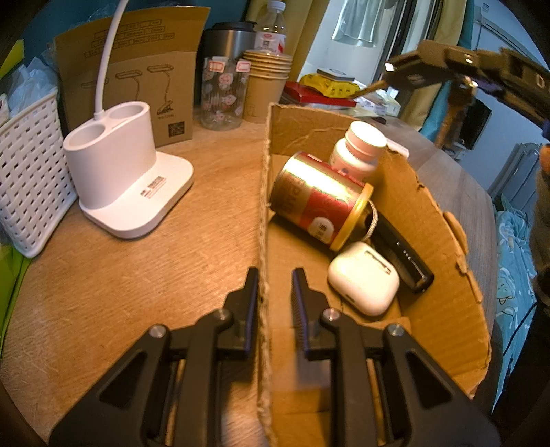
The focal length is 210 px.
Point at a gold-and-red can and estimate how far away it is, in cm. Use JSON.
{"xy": [319, 199], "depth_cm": 13.3}
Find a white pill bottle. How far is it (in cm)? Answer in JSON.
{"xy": [361, 147], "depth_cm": 14.6}
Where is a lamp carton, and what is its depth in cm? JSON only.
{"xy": [137, 75], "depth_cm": 14.5}
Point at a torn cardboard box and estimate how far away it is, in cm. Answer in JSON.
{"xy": [437, 248], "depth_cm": 11.5}
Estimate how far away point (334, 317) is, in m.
0.076
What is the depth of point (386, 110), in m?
0.529
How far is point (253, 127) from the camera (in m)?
0.296
